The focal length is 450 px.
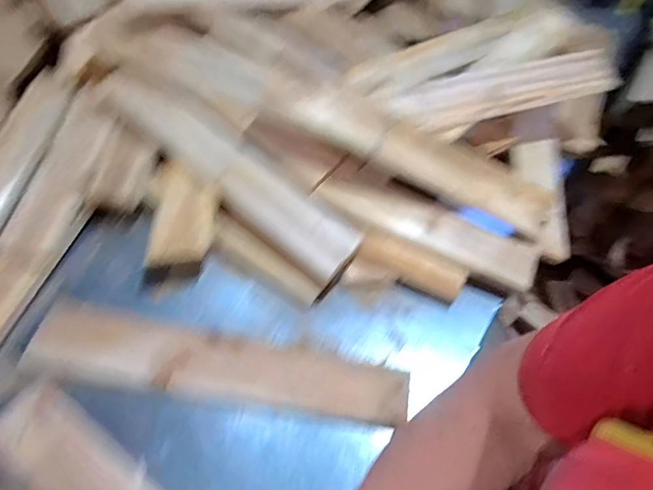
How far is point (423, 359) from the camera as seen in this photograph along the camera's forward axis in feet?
2.116

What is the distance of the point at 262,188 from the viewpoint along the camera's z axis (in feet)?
2.245

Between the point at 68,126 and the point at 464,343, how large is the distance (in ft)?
2.392

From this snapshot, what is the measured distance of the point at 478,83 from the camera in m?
0.775

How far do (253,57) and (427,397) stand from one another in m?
0.652

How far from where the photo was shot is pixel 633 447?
199 millimetres

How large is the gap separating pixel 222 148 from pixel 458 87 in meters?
0.415

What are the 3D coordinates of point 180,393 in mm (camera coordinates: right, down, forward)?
(-186, 189, 569)

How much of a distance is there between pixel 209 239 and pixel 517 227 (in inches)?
19.55

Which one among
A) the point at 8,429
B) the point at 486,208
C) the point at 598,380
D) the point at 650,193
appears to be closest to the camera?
the point at 598,380

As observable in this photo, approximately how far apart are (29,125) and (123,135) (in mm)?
179

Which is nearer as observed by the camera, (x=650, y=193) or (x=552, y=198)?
(x=552, y=198)

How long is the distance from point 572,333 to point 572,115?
0.863 m

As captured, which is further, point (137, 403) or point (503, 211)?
point (503, 211)

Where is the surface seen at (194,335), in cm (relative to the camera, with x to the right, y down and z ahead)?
(-17.7, 12.1, 60.0)

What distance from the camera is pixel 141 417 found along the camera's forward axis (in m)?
0.554

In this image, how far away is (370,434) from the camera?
0.560 metres

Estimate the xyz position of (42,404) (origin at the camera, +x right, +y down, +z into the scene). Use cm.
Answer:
(-35.2, 19.8, 55.6)

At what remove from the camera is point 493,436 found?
11.77 inches

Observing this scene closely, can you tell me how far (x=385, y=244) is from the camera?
0.702m

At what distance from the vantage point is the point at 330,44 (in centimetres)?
88.7

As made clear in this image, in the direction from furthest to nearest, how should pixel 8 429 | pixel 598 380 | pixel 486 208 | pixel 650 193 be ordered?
pixel 650 193 > pixel 486 208 > pixel 8 429 > pixel 598 380
